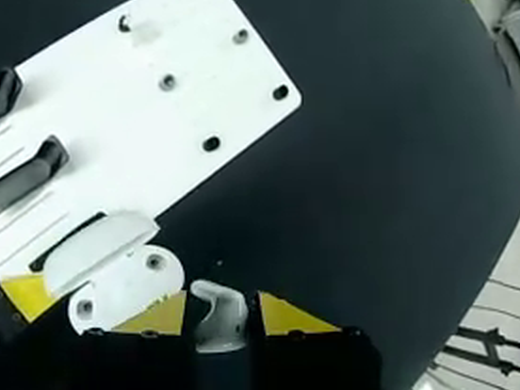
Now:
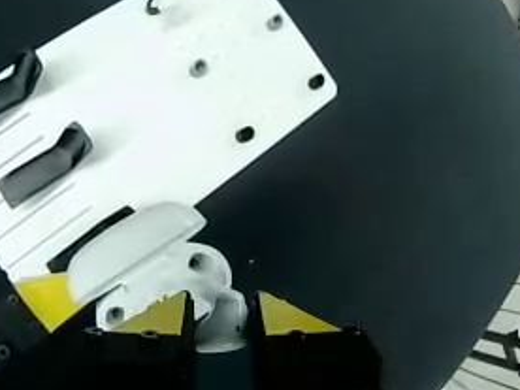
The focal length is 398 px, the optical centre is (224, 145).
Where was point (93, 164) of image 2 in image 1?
[70, 174]
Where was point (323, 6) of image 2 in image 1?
[289, 19]
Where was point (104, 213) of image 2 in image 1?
[81, 219]
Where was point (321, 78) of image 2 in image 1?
[285, 89]
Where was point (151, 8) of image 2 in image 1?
[123, 26]
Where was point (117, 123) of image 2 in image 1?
[91, 135]
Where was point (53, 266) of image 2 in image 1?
[34, 266]
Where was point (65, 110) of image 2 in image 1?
[43, 123]
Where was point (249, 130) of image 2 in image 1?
[215, 140]
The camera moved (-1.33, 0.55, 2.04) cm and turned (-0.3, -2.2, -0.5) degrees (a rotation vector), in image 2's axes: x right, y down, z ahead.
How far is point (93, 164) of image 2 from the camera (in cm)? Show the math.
Match in image 1: (70, 174)
Lens distortion: too large to triangulate
Estimated depth ≈ 26.5 cm
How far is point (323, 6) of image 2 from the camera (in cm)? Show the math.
Match in image 1: (289, 19)
Lens distortion: too large to triangulate
Estimated depth ≈ 35.2 cm
